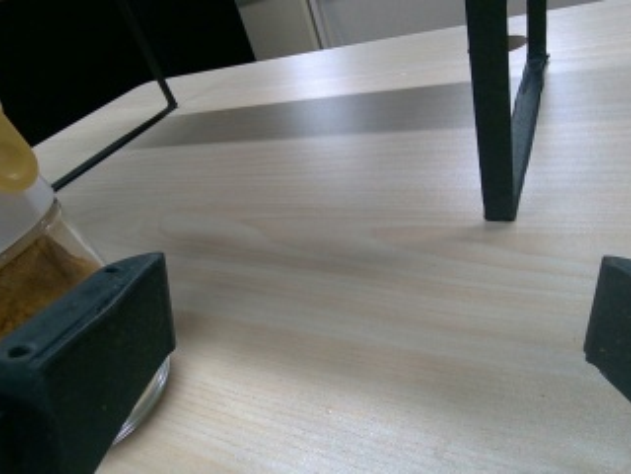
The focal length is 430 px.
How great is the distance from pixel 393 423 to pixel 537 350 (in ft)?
0.140

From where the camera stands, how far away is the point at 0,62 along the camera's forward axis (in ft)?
3.592

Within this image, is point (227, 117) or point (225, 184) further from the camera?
point (227, 117)

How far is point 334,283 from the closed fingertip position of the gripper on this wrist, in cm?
4.3

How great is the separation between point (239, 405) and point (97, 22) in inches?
58.28

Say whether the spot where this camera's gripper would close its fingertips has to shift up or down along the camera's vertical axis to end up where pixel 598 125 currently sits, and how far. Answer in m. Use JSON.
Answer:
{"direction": "up", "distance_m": 0.059}

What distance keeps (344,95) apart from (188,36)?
1.225 metres

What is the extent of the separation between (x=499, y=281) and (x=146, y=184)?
0.724 ft

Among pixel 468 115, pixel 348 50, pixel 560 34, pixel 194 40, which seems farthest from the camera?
pixel 194 40

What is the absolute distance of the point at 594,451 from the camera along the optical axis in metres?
0.087

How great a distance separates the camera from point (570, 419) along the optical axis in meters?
0.094

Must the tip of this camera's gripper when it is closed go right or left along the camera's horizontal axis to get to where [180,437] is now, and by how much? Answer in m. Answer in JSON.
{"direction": "left", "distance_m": 0.052}

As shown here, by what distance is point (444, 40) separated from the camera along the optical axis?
1.127 feet

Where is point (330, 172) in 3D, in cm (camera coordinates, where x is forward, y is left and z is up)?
(21.9, -0.8, 3.3)

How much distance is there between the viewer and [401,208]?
17.7 cm

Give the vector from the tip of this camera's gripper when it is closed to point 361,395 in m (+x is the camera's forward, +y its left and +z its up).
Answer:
(0.003, 0.002, -0.034)

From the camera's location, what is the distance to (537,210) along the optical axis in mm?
152

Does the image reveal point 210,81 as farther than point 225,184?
Yes

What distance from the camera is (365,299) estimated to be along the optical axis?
0.142m

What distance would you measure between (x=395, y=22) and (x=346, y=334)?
143.2 centimetres

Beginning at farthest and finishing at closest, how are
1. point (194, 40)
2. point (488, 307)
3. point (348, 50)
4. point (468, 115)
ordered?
1. point (194, 40)
2. point (348, 50)
3. point (468, 115)
4. point (488, 307)

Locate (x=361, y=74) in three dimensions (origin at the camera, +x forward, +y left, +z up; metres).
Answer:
(0.333, -0.037, 0.127)

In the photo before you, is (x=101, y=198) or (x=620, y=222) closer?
(x=620, y=222)

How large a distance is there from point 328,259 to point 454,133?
104mm

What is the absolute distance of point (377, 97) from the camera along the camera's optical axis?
0.932ft

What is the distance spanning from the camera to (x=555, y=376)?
0.337 feet

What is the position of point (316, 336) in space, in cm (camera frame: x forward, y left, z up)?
(13.5, 0.0, -3.1)
